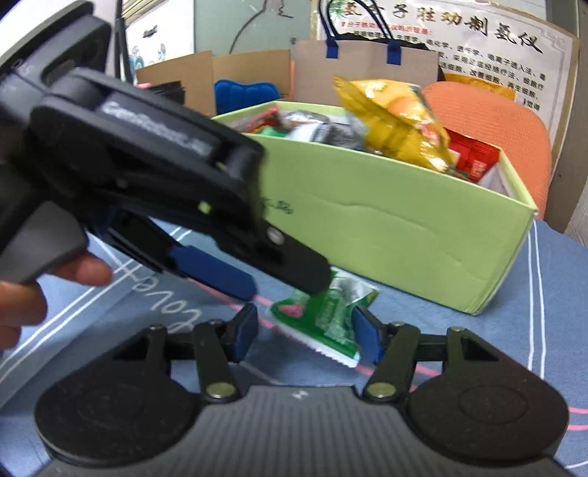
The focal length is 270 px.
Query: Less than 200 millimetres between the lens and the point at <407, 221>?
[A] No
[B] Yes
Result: B
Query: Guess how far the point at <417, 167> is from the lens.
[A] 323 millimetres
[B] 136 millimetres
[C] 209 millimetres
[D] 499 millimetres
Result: B
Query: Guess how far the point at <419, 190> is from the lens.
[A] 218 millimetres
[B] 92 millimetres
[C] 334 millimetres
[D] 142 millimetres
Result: D
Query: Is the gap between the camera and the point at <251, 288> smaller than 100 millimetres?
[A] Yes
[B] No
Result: B
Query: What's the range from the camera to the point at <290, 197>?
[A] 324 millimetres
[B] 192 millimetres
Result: B
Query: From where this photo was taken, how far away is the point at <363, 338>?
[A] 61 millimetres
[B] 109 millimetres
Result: B
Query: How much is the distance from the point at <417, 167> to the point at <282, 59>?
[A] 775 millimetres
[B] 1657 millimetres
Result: A
